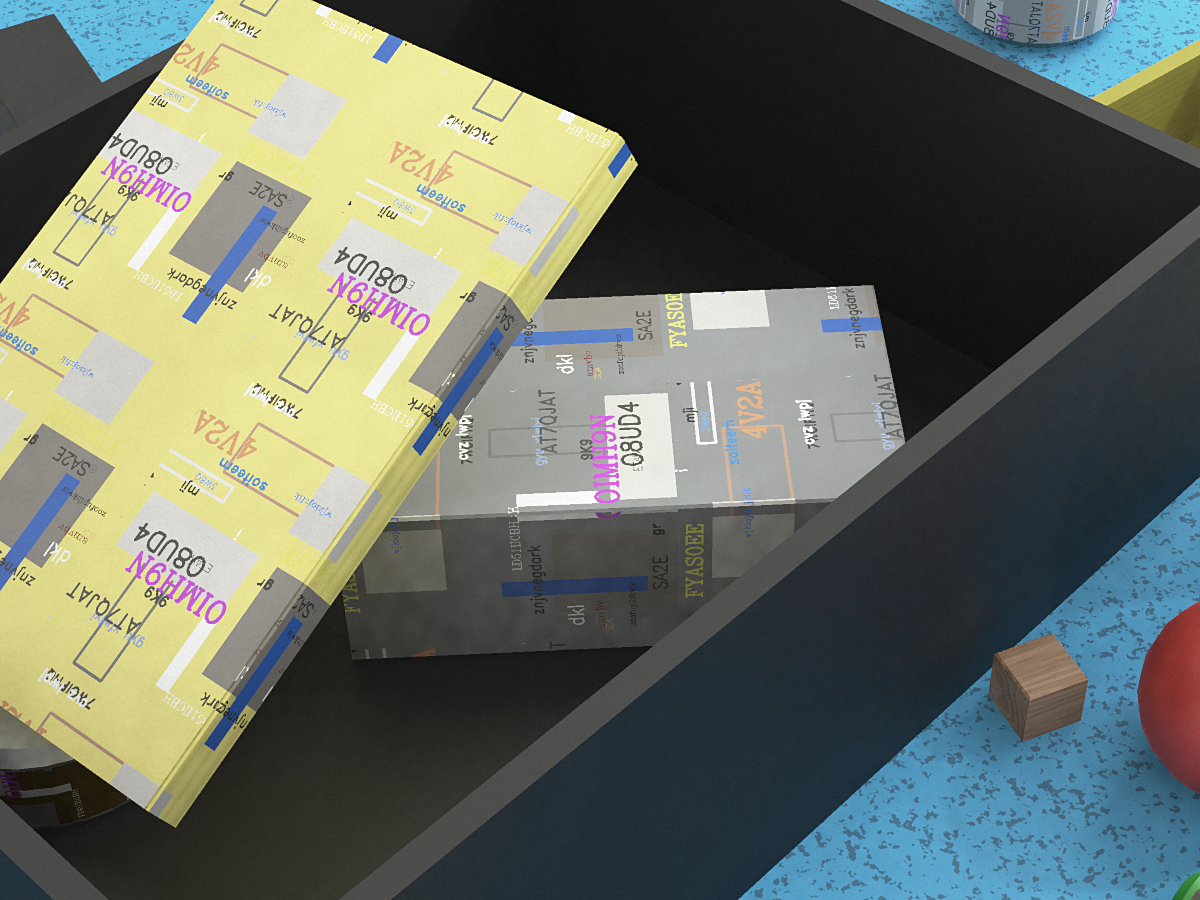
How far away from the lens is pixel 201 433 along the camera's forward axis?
0.626 metres

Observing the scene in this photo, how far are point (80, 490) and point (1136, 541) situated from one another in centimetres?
33.3

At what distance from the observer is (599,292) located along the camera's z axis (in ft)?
2.710

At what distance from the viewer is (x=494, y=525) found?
26.04 inches

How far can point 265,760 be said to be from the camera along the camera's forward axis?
0.672 meters

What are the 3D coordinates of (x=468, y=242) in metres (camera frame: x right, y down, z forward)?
(-0.036, -0.057, 0.624)

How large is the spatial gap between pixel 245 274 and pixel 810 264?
25.8 cm

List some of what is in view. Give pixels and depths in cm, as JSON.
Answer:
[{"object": "box", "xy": [628, 470], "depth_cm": 67.1}]

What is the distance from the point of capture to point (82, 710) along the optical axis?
0.599 meters

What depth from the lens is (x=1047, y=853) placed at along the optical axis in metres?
0.645

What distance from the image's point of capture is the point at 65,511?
0.629 metres

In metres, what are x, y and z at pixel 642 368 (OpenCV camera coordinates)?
(0.013, -0.025, 0.704)

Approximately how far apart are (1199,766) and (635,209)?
1.081ft

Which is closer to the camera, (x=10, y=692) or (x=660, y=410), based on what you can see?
(x=10, y=692)

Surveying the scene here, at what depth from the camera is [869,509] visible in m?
0.578

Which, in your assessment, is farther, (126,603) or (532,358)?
(532,358)

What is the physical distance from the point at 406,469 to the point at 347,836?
11.5 centimetres

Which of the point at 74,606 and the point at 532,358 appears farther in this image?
the point at 532,358
